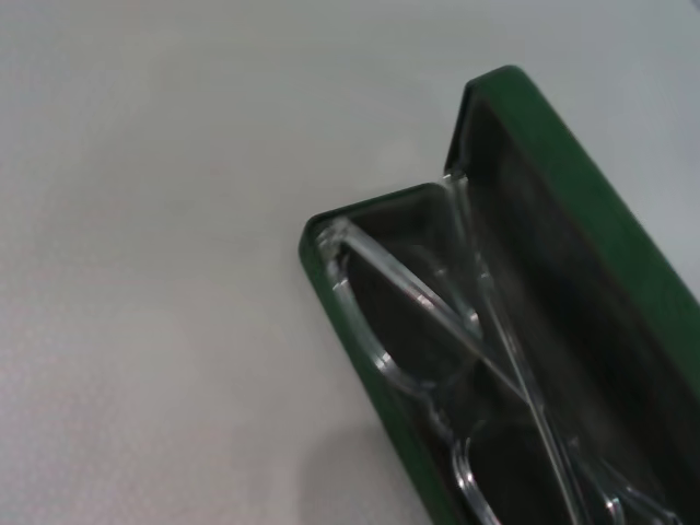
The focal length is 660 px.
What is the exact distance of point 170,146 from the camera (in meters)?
0.252

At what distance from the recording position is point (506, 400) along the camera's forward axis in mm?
220

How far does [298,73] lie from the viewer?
291 millimetres

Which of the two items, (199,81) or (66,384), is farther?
(199,81)

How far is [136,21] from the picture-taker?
280 millimetres

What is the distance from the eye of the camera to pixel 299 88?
287 mm

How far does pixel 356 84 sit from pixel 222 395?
0.512 ft

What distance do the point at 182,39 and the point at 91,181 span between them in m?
0.083

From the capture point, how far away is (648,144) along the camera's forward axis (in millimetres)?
335

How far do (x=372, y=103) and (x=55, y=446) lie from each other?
0.611 ft

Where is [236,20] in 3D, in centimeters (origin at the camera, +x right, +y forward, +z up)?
(-5.4, 29.7, 10.9)

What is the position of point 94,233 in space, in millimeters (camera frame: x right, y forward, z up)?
(-89, 226, 10)

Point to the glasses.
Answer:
[421, 301]

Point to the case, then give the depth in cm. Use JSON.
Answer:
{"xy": [569, 143], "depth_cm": 19.8}

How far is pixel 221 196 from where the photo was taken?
24.7 centimetres

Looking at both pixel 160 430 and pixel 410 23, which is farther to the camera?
pixel 410 23

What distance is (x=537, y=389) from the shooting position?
220 mm

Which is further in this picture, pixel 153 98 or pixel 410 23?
pixel 410 23

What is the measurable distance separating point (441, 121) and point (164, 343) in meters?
0.161
